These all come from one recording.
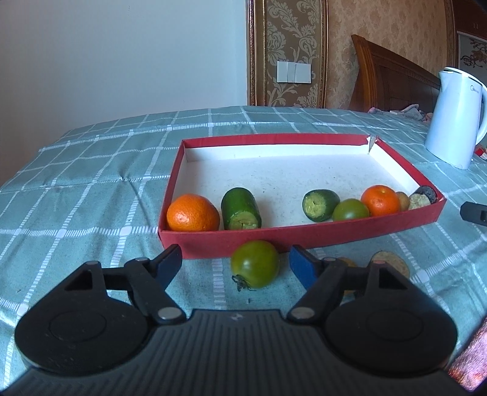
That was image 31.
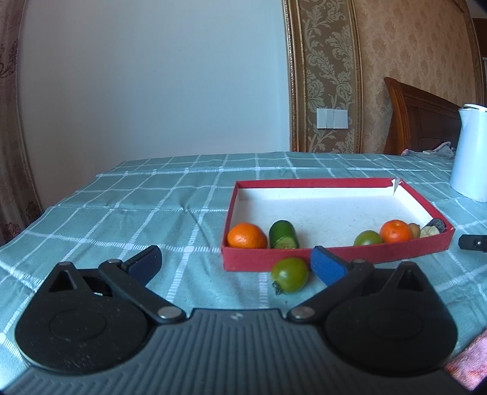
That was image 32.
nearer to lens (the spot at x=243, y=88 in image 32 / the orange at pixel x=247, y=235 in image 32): The orange at pixel x=247, y=235 in image 32.
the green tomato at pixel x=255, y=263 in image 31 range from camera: 14.3cm.
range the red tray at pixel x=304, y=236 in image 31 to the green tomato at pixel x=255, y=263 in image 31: 5.1cm.
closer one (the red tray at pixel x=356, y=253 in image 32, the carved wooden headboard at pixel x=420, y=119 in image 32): The red tray.
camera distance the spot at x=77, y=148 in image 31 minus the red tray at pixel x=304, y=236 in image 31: 24.1cm.
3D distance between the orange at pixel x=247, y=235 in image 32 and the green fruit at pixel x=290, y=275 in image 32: 6.0cm.
